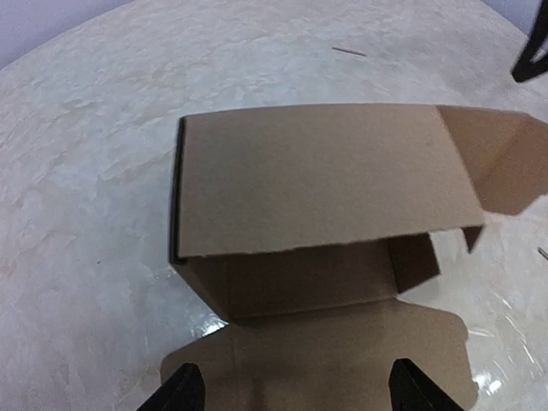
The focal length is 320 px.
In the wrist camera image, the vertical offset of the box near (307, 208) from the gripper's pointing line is 46 millimetres up.
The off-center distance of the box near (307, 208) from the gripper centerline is 4 millimetres to the right.
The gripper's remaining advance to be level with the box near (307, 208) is 29 millimetres.
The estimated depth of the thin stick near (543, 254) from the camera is 207 millimetres.
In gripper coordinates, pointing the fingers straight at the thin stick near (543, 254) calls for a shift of 207 millimetres to the right and 30 millimetres down.
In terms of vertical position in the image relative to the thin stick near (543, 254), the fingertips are further down.
